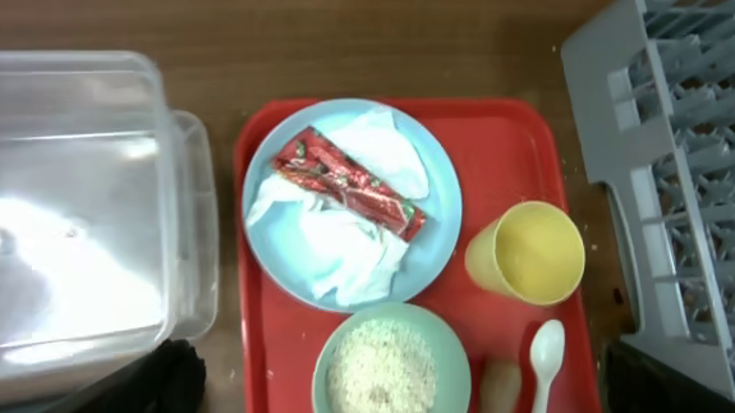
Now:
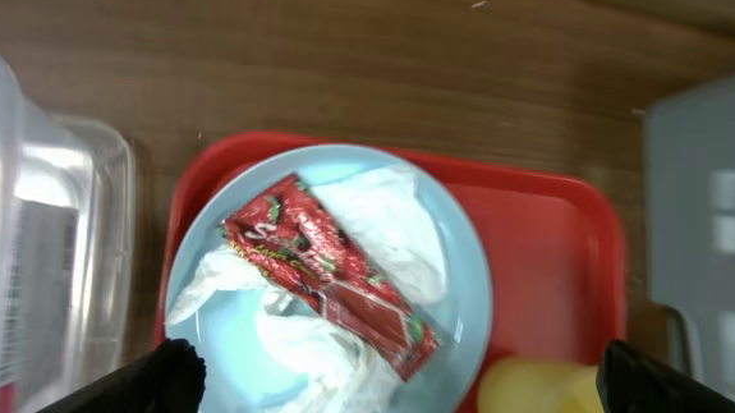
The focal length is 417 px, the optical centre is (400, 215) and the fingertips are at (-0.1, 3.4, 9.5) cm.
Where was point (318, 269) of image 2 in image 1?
[337, 183]
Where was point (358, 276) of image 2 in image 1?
[364, 184]
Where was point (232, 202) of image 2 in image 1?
[272, 149]
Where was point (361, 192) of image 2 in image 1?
[357, 131]
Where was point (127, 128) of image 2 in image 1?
[197, 115]
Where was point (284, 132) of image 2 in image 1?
[297, 99]
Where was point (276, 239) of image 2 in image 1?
[305, 168]
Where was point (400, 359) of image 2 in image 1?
[402, 230]
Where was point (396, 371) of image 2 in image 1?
[401, 237]
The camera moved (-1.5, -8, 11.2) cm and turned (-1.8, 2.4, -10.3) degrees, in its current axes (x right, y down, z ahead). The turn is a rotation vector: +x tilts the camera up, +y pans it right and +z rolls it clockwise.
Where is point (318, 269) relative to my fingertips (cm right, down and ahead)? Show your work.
Same point in image 1: (337, 183)
Lens distortion: small
Without the rotation = (337, 183) rotated by (1.8, -2.4, 10.3) degrees = (327, 157)
Shift in y = 157 - 269 = -112 px
Pixels from centre = 157 - 215 = -58 px
Depth = (focal length * move down - pixels from centre * move ahead) / shift = (417 * (-8) - (-58) * 11.2) / (-112) = (-3336 - (-649.6)) / (-112) = -2686.4 / (-112) = 24.0 cm
Right of the camera = (x - centre x) * depth / focal length = (318 - 400) * 24.0 / 417 = -4.7 cm
Down from the camera = (y - centre y) * depth / focal length = (269 - 215) * 24.0 / 417 = 3.1 cm
Offset = (right, down, depth) - fingertips = (-4.7, 3.1, 24.0) - (-0.1, 3.4, 9.5) = (-4.6, -0.3, 14.5) cm
Between the fingers? no
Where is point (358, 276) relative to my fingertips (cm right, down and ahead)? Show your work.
Same point in image 1: (364, 184)
Lens distortion: small
Without the rotation = (364, 184) rotated by (1.8, -2.4, 10.3) degrees = (354, 163)
Shift in y = 163 - 276 = -113 px
Pixels from centre = 163 - 215 = -52 px
Depth = (focal length * move down - pixels from centre * move ahead) / shift = (417 * (-8) - (-52) * 11.2) / (-113) = (-3336 - (-582.4)) / (-113) = -2753.6 / (-113) = 24.4 cm
Right of the camera = (x - centre x) * depth / focal length = (358 - 400) * 24.4 / 417 = -2.5 cm
Down from the camera = (y - centre y) * depth / focal length = (276 - 215) * 24.4 / 417 = 3.6 cm
Offset = (right, down, depth) - fingertips = (-2.5, 3.6, 24.4) - (-0.1, 3.4, 9.5) = (-2.4, 0.2, 14.9) cm
Between the fingers? no
